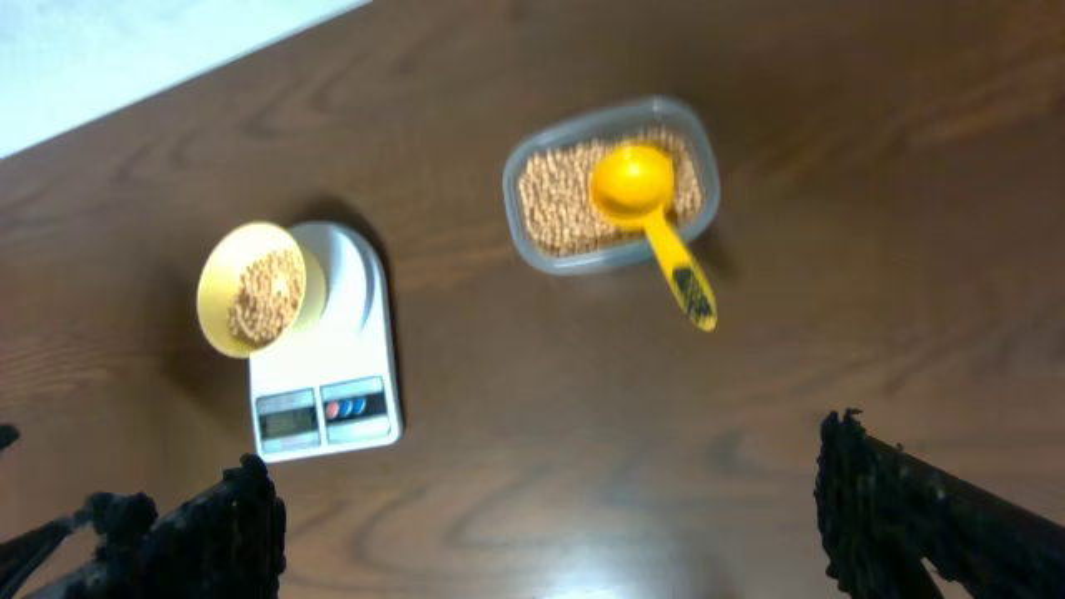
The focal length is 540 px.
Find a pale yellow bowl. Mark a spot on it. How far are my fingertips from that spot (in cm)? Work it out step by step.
Where the fingertips would meet: at (526, 495), depth ≈ 9.5 cm
Pale yellow bowl: at (253, 240), depth ≈ 49.5 cm
Forward = object depth - fingertip depth = 49.5 - 9.5 = 40.0 cm
Right of the fingertips ≈ -25.2 cm
Down from the fingertips ≈ -8.7 cm
Straight-line distance = sqrt(forward^2 + right^2 + down^2) = sqrt(40.0^2 + (-25.2)^2 + (-8.7)^2) = 48.1 cm
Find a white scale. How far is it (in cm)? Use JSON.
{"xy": [323, 375], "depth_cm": 50.7}
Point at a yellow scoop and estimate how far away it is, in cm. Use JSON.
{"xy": [634, 172], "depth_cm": 41.6}
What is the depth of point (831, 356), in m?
0.414
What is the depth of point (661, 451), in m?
0.435
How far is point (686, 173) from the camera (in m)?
0.424
